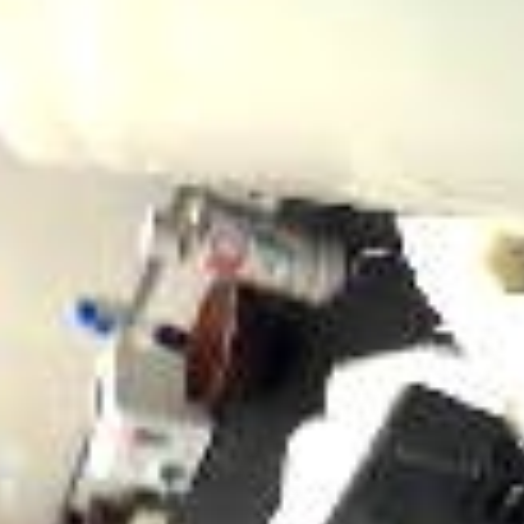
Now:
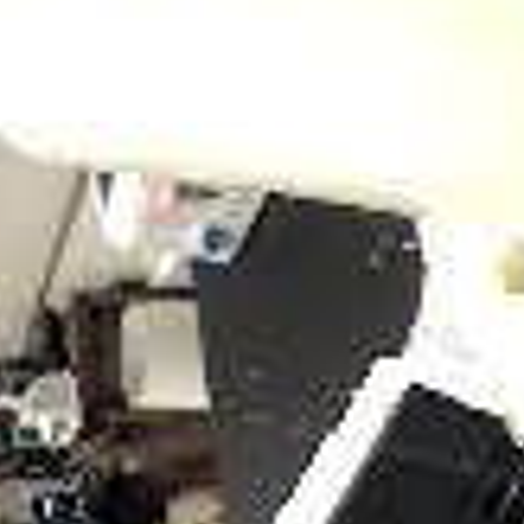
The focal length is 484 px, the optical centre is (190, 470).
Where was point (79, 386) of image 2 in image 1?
out of view
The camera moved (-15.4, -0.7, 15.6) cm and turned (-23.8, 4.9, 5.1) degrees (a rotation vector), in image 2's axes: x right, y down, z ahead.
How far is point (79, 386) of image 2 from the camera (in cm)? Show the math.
Match in image 1: out of view, so can't triangulate
Estimated depth ≈ 141.3 cm
